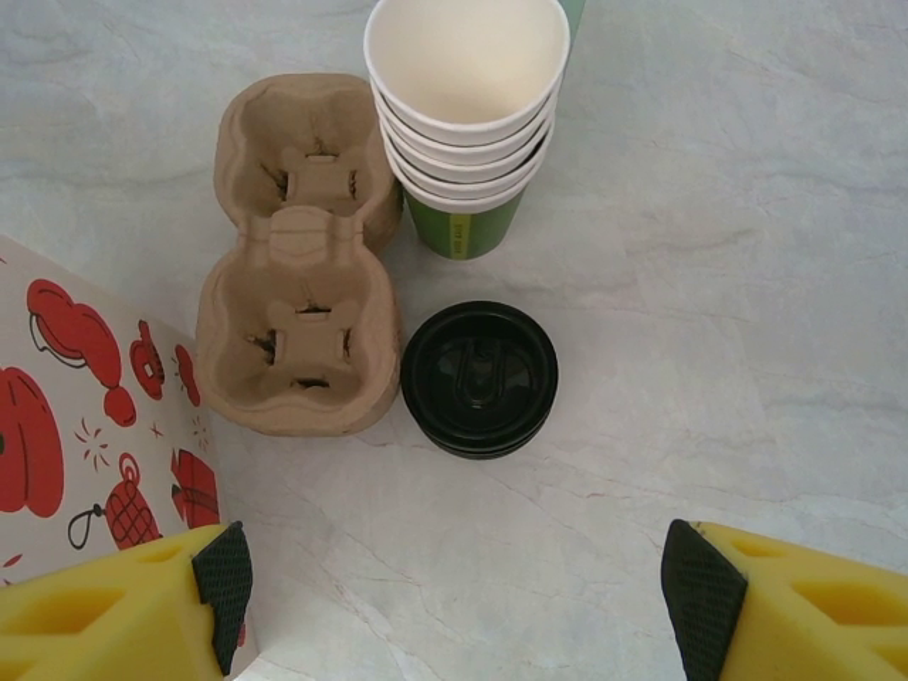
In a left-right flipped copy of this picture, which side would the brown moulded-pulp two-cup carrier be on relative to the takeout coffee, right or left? right
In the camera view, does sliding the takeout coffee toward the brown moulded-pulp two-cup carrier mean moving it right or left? left
